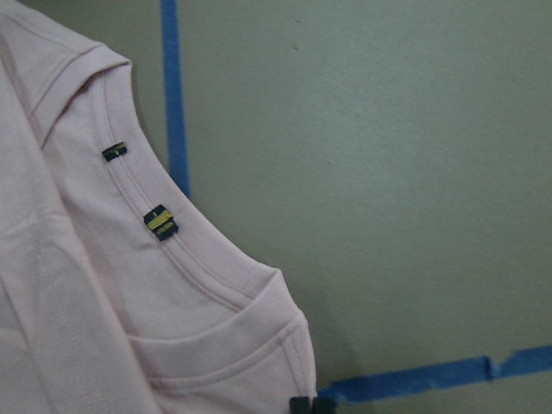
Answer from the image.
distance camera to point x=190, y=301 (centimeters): 19
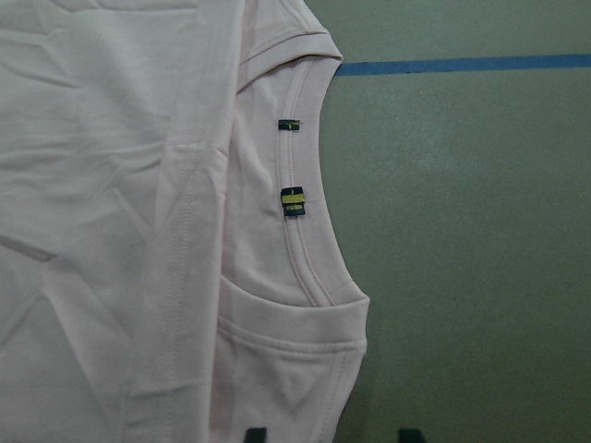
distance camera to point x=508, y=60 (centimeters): 26
